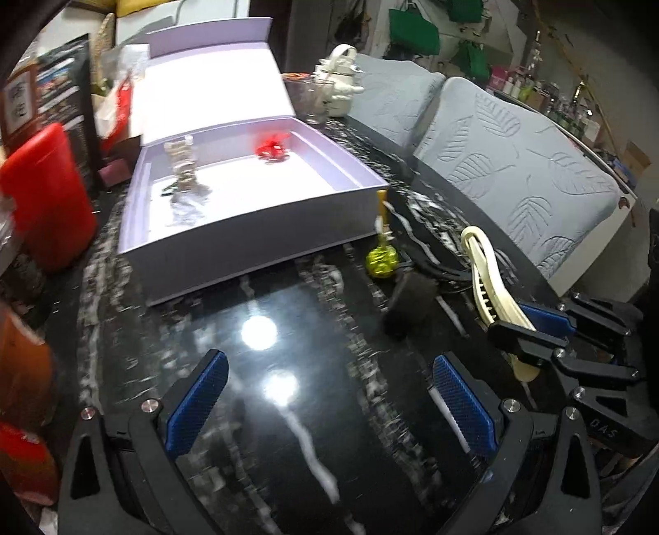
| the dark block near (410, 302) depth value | 15.9 cm |
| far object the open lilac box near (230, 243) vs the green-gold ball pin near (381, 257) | The green-gold ball pin |
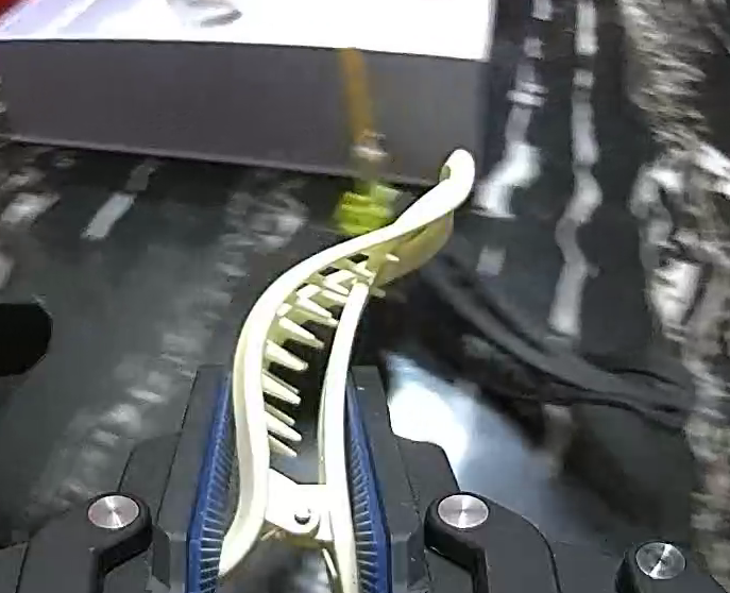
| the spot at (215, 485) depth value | 8.9 cm |
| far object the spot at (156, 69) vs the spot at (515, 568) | The spot at (156, 69) |
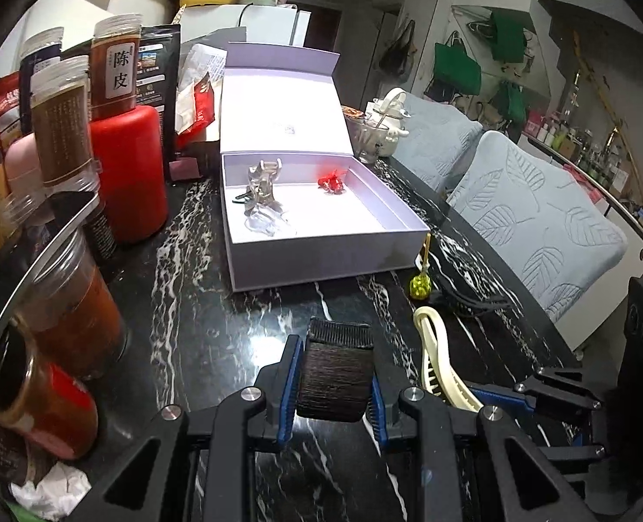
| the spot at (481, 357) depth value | 23.5 cm |
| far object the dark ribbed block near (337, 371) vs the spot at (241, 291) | The spot at (241, 291) |
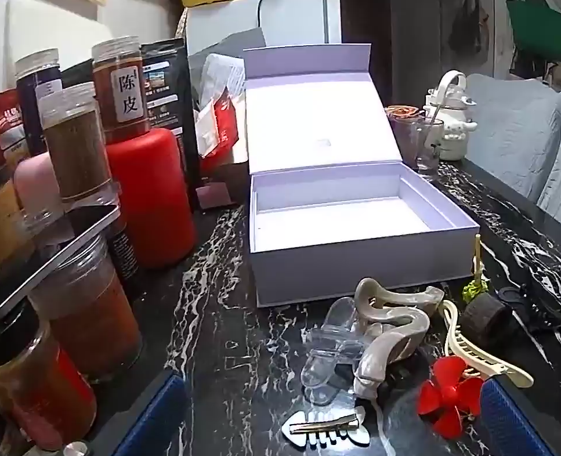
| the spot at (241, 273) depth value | 38.2 cm |
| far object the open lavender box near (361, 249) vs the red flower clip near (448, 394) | The open lavender box |
